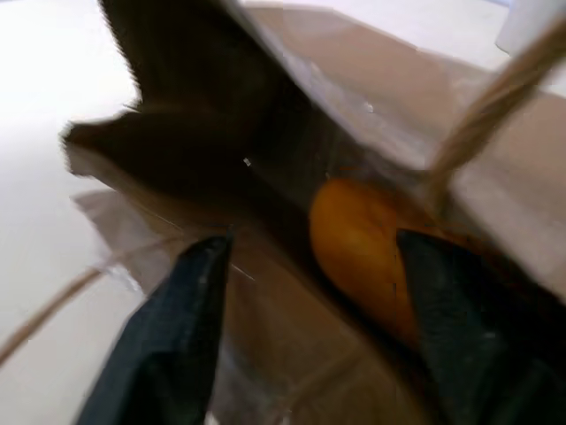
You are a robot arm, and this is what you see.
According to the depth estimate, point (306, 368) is 0.090 m from the camera.
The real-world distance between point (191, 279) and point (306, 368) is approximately 0.041 m.
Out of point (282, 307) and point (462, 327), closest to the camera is point (462, 327).
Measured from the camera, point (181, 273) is 0.073 m away.
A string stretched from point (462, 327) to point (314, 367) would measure 0.040 m.
